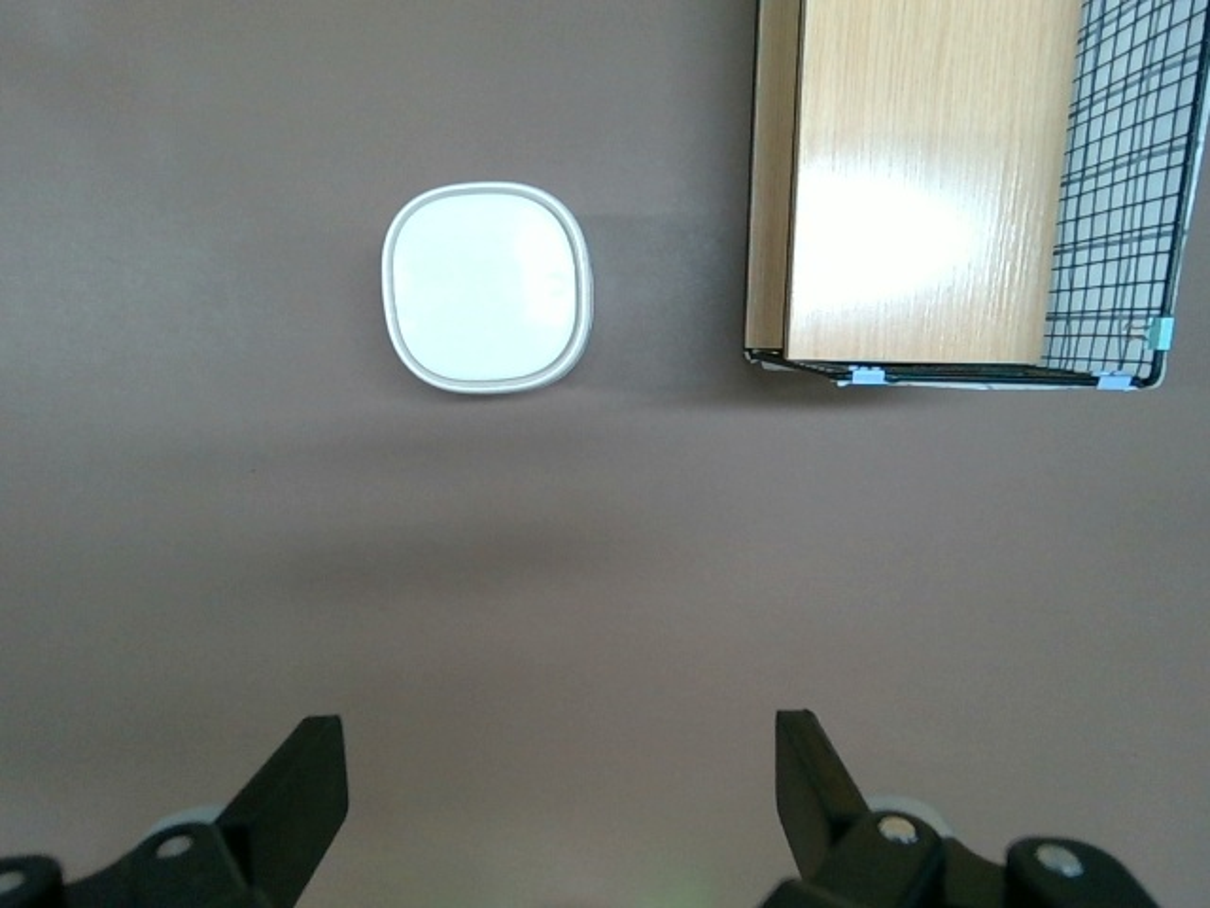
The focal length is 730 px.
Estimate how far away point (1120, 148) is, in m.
0.371
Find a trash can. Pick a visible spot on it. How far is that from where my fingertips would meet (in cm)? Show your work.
Where the fingertips would meet: at (567, 705), depth ≈ 15.5 cm
Trash can: at (488, 288), depth ≈ 46.1 cm
Ahead = object depth − fingertip depth = 46.1 − 15.5 = 30.6 cm
Right of the fingertips ≈ -6.9 cm
Down from the fingertips ≈ -15.9 cm
Straight-line distance = √(ahead² + right² + down²) = √(30.6² + (-6.9)² + (-15.9)²) = 35.2 cm
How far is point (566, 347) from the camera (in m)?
0.462
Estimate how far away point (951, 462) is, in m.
0.606
